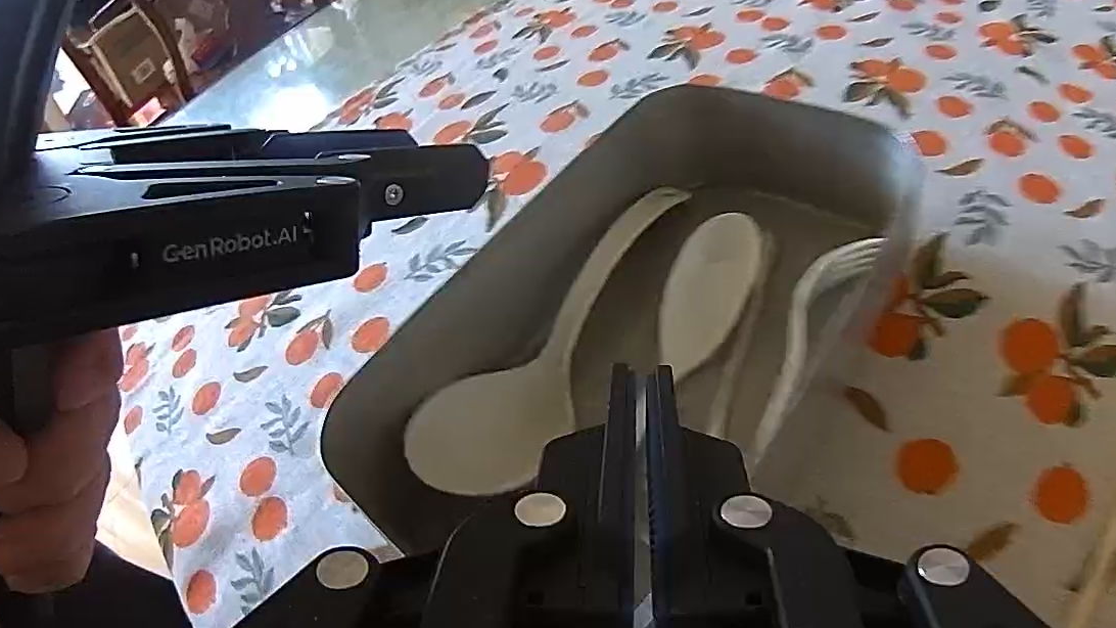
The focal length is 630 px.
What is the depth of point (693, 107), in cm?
26.9
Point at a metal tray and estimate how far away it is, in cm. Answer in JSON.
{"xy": [820, 180], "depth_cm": 25.5}
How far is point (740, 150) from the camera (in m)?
0.273
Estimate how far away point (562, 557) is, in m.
0.074
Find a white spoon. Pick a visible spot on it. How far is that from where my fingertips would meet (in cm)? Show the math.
Where the fingertips would meet: at (643, 404), depth ≈ 12.9 cm
White spoon: at (717, 263), depth ≈ 23.5 cm
Ahead = object depth - fingertip depth = 23.5 - 12.9 = 10.6 cm
Right of the fingertips ≈ 2.9 cm
Down from the fingertips ≈ -2.4 cm
Total distance = √(ahead² + right² + down²) = √(10.6² + 2.9² + (-2.4)²) = 11.2 cm
